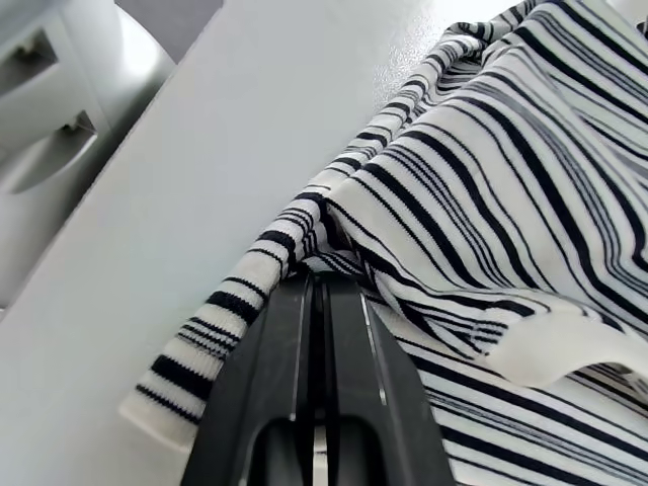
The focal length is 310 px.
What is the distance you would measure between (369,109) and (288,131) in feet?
0.12

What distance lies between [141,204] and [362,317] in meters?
0.08

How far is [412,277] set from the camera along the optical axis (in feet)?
0.30

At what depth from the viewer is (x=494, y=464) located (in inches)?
3.40

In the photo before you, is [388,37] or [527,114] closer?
[527,114]

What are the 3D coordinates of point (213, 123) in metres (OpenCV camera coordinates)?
(-0.040, -0.050, 0.113)

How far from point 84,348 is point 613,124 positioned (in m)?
0.19

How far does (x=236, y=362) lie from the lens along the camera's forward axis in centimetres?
6.1

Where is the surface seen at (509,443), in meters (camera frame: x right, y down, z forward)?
(0.054, 0.053, 0.089)

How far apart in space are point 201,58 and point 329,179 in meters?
0.07

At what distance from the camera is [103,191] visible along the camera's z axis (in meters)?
0.10

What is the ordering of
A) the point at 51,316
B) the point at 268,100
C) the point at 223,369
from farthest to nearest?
the point at 268,100 → the point at 51,316 → the point at 223,369

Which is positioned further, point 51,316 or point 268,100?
point 268,100

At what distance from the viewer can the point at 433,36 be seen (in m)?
0.15

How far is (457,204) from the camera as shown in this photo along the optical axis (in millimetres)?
95

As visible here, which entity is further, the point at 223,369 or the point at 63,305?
the point at 63,305

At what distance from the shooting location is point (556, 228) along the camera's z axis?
101 millimetres

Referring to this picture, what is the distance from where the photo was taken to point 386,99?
0.13 m

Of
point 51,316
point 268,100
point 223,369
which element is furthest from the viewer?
point 268,100

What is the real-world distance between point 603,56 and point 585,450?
0.14 meters

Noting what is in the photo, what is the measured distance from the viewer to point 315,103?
0.412 ft

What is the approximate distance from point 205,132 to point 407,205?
0.251ft

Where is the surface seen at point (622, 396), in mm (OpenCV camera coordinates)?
(101, 46, 102)
